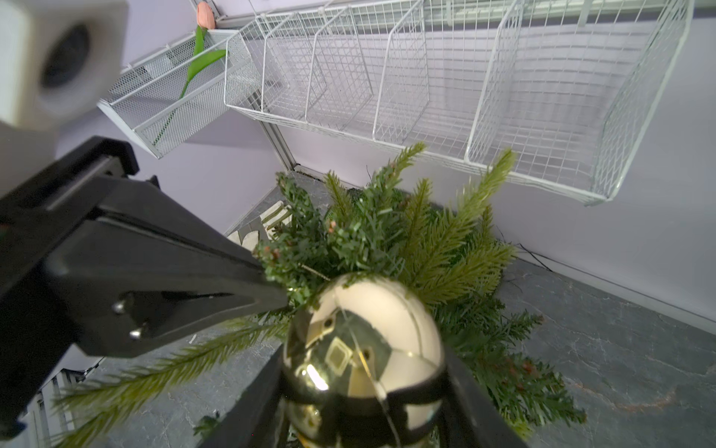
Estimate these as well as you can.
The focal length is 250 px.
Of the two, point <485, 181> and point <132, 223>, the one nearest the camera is point <132, 223>.
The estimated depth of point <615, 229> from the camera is 36 centimeters.
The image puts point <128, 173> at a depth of 12 centimeters.
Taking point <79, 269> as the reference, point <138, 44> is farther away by 42 centimeters.
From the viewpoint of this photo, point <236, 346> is 15 centimeters away.
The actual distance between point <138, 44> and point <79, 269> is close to 65 centimeters.
